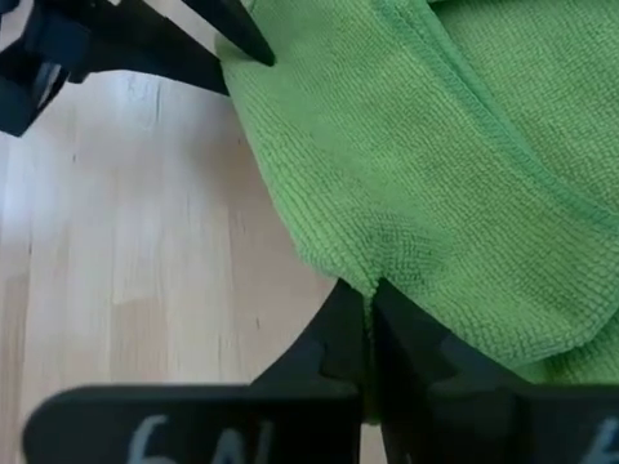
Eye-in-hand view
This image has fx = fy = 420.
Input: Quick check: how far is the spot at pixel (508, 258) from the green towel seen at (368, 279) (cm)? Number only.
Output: 5.0
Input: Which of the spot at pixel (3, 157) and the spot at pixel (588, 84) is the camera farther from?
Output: spot at pixel (3, 157)
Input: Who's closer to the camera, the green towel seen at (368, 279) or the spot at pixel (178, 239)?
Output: green towel seen at (368, 279)
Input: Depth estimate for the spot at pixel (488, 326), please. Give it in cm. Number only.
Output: 11.1
